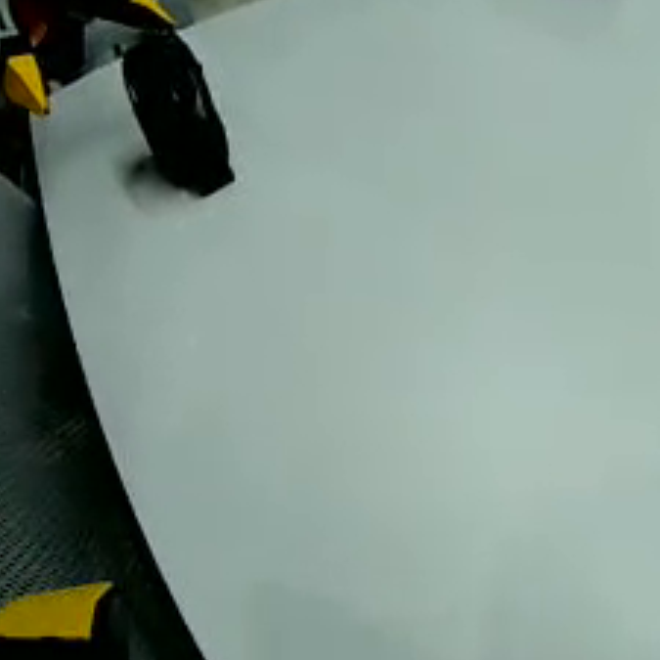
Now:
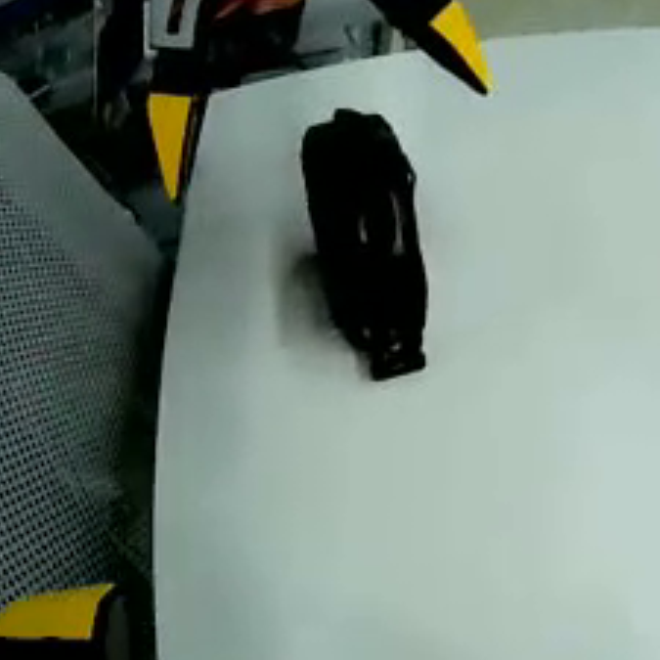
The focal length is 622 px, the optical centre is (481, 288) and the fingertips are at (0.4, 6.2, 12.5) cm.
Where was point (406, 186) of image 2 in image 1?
[197, 67]
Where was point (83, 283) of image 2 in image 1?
out of view
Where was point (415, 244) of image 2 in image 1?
[212, 106]
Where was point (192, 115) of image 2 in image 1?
[40, 71]
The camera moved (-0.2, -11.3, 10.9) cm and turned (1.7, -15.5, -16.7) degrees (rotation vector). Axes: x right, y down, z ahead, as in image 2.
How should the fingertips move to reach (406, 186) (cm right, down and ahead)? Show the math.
Match in image 1: (197, 67)
Lens distortion: too large to triangulate
Estimated depth ~ 26.0 cm
Right of the camera = (x - centre x) * depth / focal length = (406 - 481) * 26.0 / 622 = -3.1 cm
Down from the camera = (y - centre y) * depth / focal length = (186 - 288) * 26.0 / 622 = -4.3 cm
Offset = (right, down, depth) - fingertips = (-3.1, -4.3, 26.0) - (0.4, 6.2, 12.5) = (-3.5, -10.5, 13.5) cm
Between the fingers? no
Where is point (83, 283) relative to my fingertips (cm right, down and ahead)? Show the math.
Match in image 1: out of view, so can't triangulate
Estimated depth ~ 27.1 cm
Right of the camera ~ -20.3 cm
Down from the camera ~ -0.3 cm
Offset = (right, down, depth) - fingertips = (-20.3, -0.3, 27.1) - (0.4, 6.2, 12.5) = (-20.7, -6.5, 14.6) cm
Between the fingers? no
